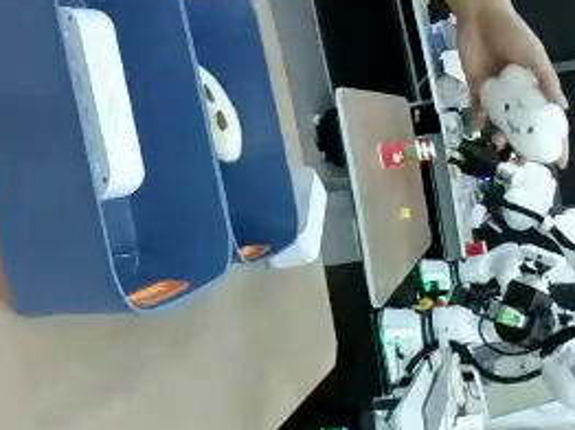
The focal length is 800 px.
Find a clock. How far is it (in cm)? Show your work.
Location: (99, 102)
Endpoints: (84, 10), (123, 197)
Apparent span = sqrt((123 - 84)^2 + (197 - 10)^2) = 191 px
True span: about 13.1 cm
Distance = focal length * true span / apparent span = 800 * 13.1 / 191 = 54.9 cm
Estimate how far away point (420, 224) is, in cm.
265.5
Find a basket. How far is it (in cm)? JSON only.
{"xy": [5, 156], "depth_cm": 49.5}
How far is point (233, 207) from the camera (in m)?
0.849
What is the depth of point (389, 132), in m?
2.355
